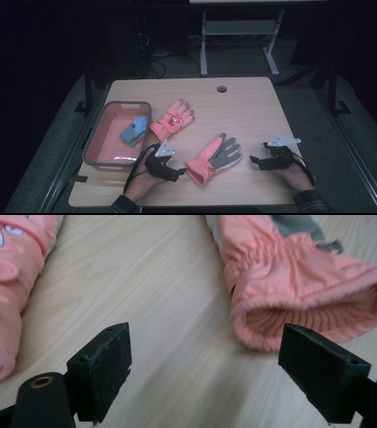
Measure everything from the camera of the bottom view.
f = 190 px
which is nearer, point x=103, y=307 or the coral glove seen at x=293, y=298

the coral glove seen at x=293, y=298

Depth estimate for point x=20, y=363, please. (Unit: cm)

approximately 12.4 centimetres

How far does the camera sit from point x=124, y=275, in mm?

approximately 163 millimetres

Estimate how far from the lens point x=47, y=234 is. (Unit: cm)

approximately 15.6 centimetres

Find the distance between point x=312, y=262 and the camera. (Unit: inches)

approximately 4.5 inches

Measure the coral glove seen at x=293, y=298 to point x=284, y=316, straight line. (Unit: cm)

approximately 1.9 centimetres

